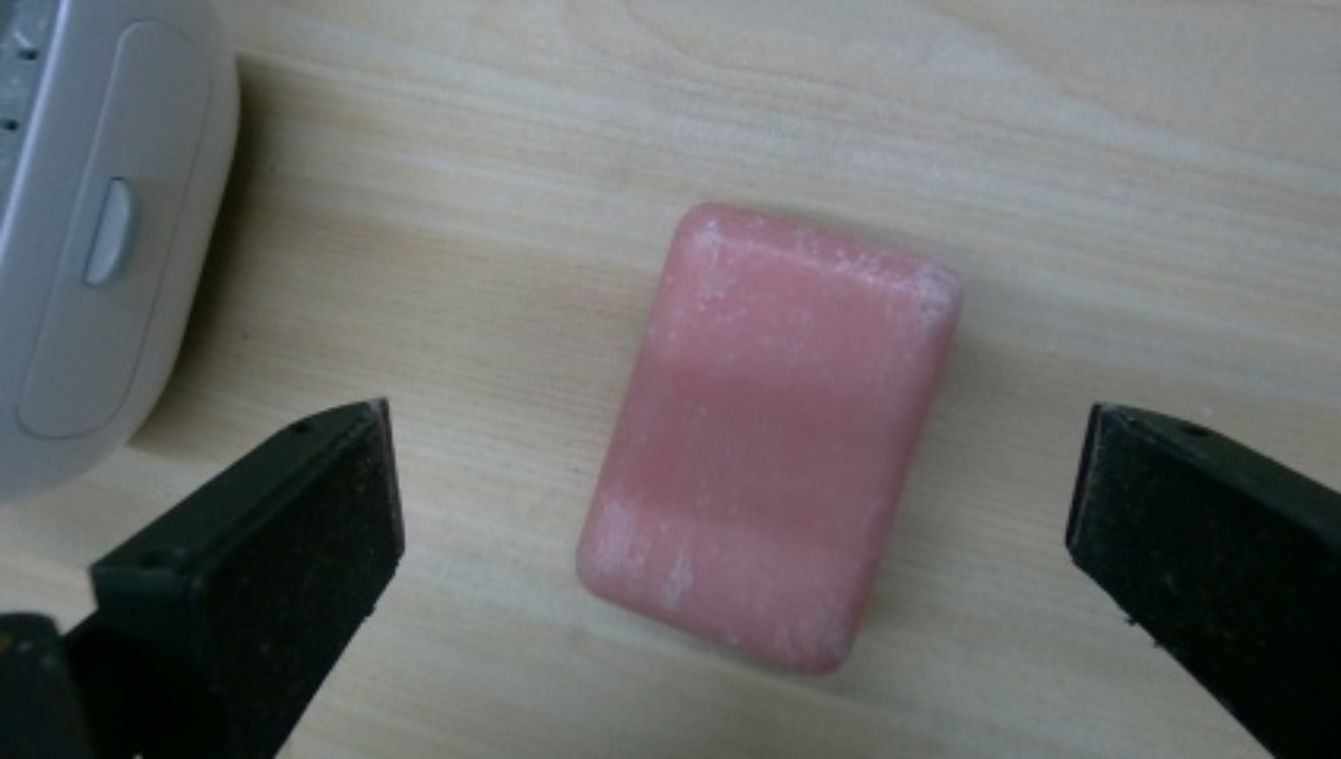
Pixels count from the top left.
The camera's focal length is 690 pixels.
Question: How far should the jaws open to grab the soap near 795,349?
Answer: 5.0 cm.

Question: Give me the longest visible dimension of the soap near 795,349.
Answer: 7.4 cm.

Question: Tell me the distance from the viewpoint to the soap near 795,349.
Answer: 11.8 cm.

